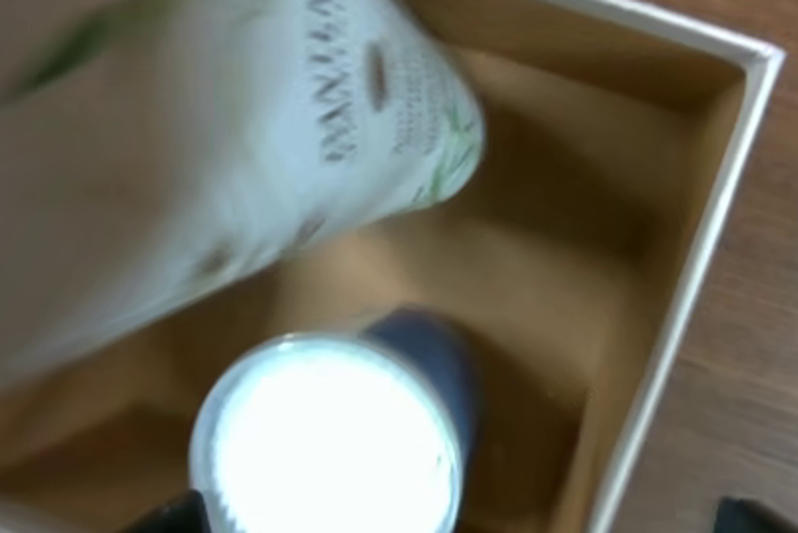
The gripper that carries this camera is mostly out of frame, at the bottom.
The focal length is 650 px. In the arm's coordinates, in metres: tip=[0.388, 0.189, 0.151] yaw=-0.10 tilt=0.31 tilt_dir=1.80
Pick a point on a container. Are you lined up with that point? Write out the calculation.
Container: at (557, 260)
Spot straight below the gripper: (523, 321)
Gap right in the picture ≈ 0.013 m
Gap up in the picture ≈ 0.024 m
Picture right, in the arm's axes = (cos(yaw), sin(yaw)) = (cos(-0.10), sin(-0.10)) = (0.995, -0.100)
Picture up, in the arm's axes = (-sin(yaw), cos(yaw)) = (0.100, 0.995)
Move = gap right * picture right + gap up * picture up = 0.013 * (0.995, -0.100) + 0.024 * (0.100, 0.995) = (0.015, 0.023) m
Goal = tip + move = (0.388, 0.189) + (0.015, 0.023) = (0.403, 0.212) m
Length of the move = sqrt(0.015^2 + 0.023^2) = 0.027 m
Lined up (within 0.02 m)? 0.027 >= 0.02, so no
